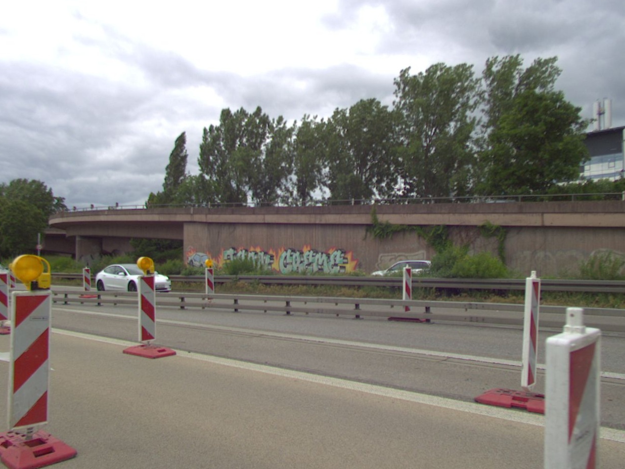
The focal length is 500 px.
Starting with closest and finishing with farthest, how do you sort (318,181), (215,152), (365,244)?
(365,244)
(318,181)
(215,152)

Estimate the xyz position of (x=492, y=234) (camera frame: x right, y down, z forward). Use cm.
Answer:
(977, 1, 2794)

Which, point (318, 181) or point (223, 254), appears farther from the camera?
point (318, 181)

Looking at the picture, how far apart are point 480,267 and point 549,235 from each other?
40.4 ft

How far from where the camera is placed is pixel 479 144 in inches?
1683

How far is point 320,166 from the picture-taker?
52192 mm

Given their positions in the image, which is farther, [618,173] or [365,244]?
[618,173]

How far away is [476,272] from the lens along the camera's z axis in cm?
1588

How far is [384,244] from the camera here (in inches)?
1275

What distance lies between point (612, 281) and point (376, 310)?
6.27 meters

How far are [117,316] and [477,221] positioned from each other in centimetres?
2042

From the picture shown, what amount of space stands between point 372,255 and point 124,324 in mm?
22146

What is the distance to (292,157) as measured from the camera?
58950 millimetres

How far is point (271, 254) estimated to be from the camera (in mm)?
38669

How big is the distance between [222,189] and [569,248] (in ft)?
164

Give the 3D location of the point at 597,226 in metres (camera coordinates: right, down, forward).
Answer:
(13.53, -0.35, 24.55)

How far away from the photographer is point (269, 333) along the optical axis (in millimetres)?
10432

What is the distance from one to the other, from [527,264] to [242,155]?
40.2 metres

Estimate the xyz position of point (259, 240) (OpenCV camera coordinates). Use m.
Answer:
(-4.22, 0.46, 39.49)

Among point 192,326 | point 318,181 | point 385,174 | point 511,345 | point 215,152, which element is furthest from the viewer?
point 215,152

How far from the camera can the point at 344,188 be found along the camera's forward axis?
49.2 m

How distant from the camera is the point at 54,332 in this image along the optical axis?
35.9 feet
